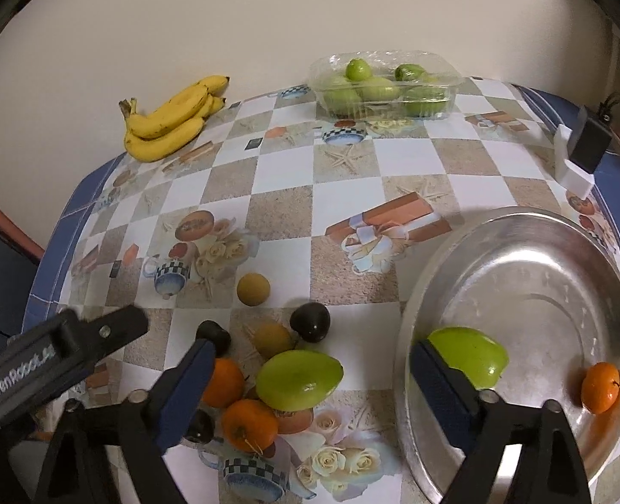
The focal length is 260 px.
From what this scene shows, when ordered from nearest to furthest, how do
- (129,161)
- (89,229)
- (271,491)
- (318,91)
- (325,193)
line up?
(271,491)
(325,193)
(318,91)
(89,229)
(129,161)

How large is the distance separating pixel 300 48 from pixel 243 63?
0.330 ft

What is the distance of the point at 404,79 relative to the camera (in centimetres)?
29.7

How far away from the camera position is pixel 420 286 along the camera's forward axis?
0.486 feet

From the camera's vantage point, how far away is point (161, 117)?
0.339 meters

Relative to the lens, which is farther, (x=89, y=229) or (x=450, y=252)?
(x=89, y=229)

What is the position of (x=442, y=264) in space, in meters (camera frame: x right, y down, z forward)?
(0.085, 0.007, 0.152)

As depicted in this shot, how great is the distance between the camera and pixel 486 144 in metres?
0.236

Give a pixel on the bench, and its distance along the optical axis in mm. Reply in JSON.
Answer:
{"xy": [346, 190], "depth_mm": 241}

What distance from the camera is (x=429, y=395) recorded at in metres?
0.081

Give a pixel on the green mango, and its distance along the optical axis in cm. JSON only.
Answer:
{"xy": [298, 379], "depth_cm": 13.7}

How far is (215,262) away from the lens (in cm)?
23.5

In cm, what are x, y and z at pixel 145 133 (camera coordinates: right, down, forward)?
(-27.8, -20.8, 34.8)

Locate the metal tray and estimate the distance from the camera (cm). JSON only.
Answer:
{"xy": [525, 284], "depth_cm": 15.5}

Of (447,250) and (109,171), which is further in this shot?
(109,171)

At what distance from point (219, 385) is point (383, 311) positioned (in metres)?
0.124

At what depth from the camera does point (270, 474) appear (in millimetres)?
132

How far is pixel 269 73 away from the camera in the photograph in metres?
0.373

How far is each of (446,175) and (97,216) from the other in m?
0.547

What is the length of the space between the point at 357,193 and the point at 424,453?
0.213 meters
